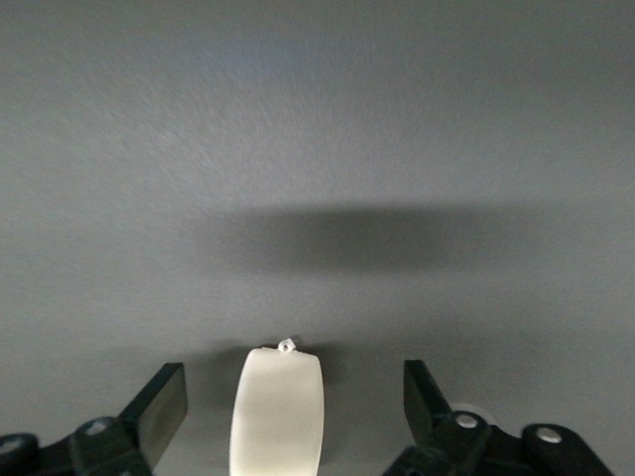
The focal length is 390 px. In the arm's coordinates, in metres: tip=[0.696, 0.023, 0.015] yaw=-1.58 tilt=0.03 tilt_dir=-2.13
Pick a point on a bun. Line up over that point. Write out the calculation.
Bun: at (280, 416)
Where the gripper would land: (296, 387)
Error right in the image ≈ -0.006 m
Error up in the image ≈ -0.005 m
Image right, in the arm's axes = (cos(yaw), sin(yaw)) = (cos(-1.58), sin(-1.58)) = (-0.009, -1.000)
Image up, in the arm's axes = (-sin(yaw), cos(yaw)) = (1.000, -0.009)
Move = error right × image right + error up × image up = -0.006 × (-0.009, -1.000) + (-0.005) × (1.000, -0.009) = (-0.005, 0.006) m
New position = tip + move = (0.696, 0.023) + (-0.005, 0.006) = (0.691, 0.029) m
Distance to move = √((-0.005)² + 0.006²) = 0.008 m
Lined up before the move (within 0.02 m)? 0.008 < 0.02, so yes
